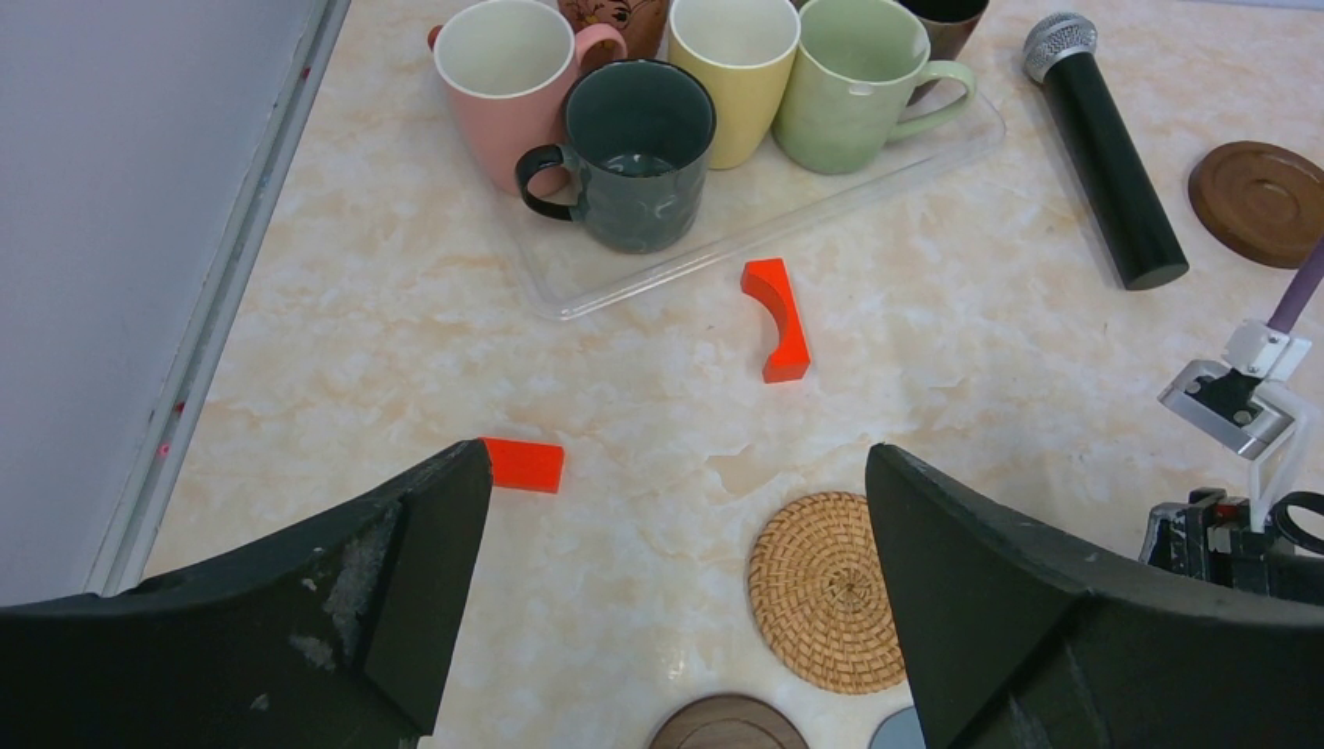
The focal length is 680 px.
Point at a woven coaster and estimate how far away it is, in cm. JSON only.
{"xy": [815, 573], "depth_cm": 37.2}
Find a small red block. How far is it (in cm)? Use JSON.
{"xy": [526, 461], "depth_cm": 38.3}
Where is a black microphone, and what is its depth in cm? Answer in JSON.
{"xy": [1151, 264], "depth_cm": 43.9}
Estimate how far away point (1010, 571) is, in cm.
8.4
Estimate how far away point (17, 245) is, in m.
0.348
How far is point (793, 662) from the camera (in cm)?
35.2
